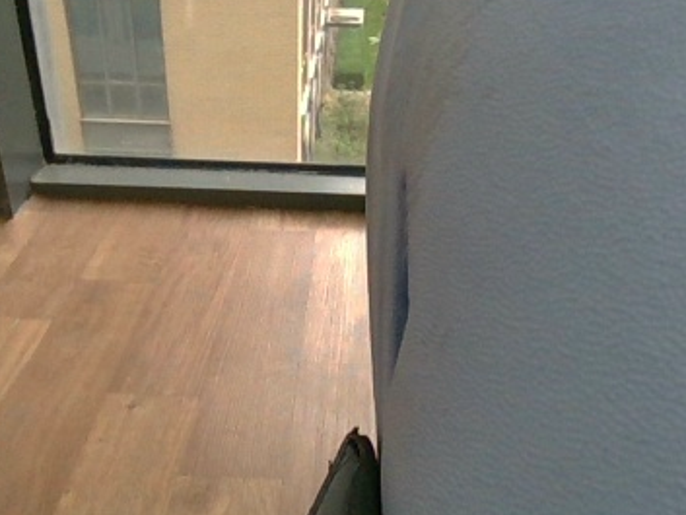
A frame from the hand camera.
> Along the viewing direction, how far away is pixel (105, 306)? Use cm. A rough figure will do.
102 cm
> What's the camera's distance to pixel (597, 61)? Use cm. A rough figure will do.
7 cm
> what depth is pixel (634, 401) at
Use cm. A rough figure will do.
6 cm
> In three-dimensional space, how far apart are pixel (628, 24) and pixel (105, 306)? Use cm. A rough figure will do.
102 cm
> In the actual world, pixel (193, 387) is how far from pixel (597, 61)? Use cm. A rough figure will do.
85 cm
